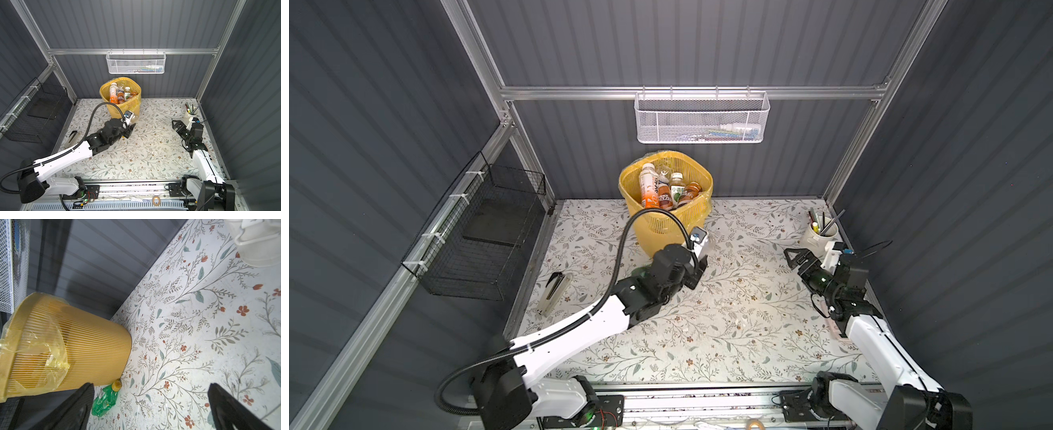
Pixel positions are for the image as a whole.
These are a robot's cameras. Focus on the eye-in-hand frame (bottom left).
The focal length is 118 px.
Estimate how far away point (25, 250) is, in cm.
32.7
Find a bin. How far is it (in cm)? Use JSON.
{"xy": [83, 345], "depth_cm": 33.0}
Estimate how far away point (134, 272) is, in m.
0.51
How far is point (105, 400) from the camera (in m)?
0.42
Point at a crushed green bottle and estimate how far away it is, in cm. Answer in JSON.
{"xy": [105, 398], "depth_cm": 42.2}
